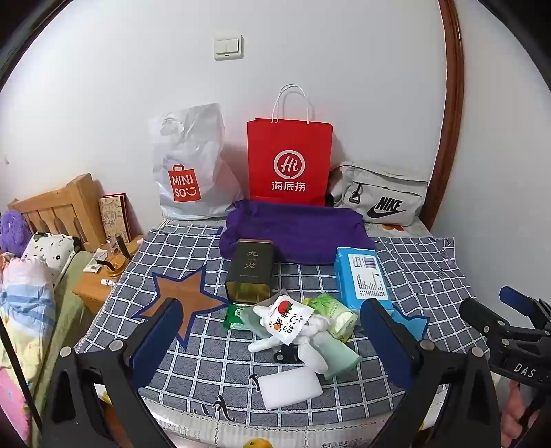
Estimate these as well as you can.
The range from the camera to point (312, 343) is 0.27 meters.
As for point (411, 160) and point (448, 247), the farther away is point (411, 160).
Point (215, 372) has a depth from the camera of 0.27 meters.
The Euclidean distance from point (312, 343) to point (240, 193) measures 0.48 meters.
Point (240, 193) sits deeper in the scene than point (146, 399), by 0.42 meters.
